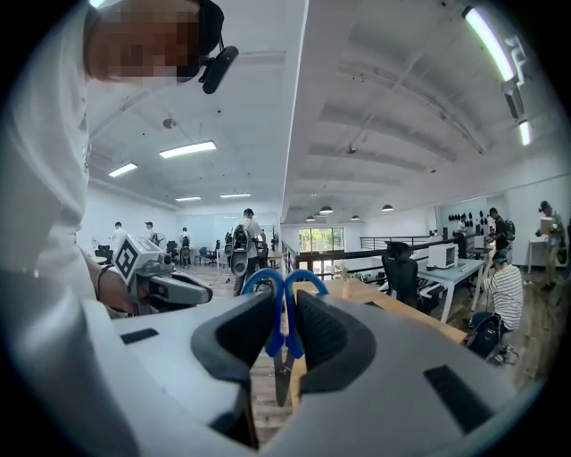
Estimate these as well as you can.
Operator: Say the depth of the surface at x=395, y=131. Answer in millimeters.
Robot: about 2278 millimeters
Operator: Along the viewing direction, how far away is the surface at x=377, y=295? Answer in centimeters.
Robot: about 85.8 centimeters
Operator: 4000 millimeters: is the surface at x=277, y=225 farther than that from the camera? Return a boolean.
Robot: true
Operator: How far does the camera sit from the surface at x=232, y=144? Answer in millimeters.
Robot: about 3123 millimeters
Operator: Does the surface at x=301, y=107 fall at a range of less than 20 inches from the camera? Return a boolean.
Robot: false
